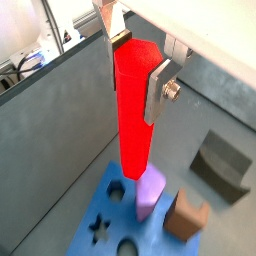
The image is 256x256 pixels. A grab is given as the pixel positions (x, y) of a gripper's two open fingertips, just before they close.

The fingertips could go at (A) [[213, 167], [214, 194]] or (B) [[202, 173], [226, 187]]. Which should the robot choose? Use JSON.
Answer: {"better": "A", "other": "too_narrow"}

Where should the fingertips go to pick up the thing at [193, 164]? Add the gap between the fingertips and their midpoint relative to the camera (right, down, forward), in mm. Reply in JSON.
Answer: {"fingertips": [[217, 196], [223, 174]], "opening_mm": 52, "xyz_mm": [237, 104, 384]}

